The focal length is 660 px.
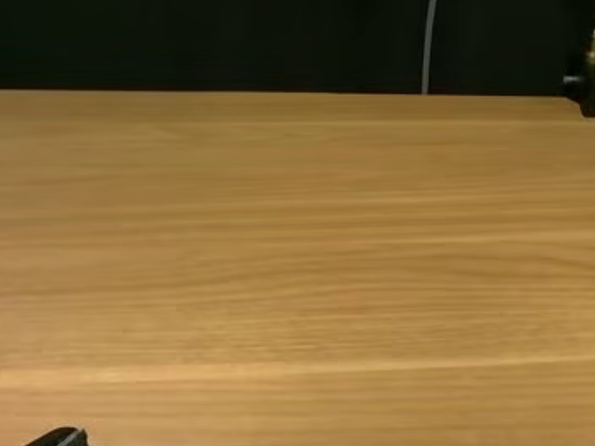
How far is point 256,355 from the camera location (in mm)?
319

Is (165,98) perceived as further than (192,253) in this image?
Yes

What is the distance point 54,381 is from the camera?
12.17 inches

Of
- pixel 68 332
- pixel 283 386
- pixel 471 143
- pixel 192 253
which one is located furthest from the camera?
pixel 471 143

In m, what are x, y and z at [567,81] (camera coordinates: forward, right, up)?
(0.582, 0.250, 0.132)

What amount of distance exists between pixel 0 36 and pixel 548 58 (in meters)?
0.54

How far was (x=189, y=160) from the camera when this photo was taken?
0.49 metres

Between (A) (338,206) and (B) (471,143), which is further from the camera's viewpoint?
(B) (471,143)

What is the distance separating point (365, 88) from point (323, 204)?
285 millimetres

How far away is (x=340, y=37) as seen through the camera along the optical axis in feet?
2.17

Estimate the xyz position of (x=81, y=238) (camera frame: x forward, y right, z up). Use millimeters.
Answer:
(408, -125, -9)

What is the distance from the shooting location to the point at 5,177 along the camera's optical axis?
471mm

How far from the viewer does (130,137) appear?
52.5 cm

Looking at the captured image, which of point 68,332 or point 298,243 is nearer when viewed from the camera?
point 68,332

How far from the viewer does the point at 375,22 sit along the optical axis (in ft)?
2.14

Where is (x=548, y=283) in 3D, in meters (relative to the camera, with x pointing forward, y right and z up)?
(0.359, 0.143, -0.035)

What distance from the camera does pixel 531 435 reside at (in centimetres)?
27.0

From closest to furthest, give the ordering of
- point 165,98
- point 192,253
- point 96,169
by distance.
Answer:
point 192,253 → point 96,169 → point 165,98

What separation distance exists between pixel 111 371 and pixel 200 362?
0.129 ft

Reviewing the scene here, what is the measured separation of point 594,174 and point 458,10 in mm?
252

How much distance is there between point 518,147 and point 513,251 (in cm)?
15.1

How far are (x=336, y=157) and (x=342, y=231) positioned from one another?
10.1cm

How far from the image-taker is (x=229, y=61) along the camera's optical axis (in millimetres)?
671
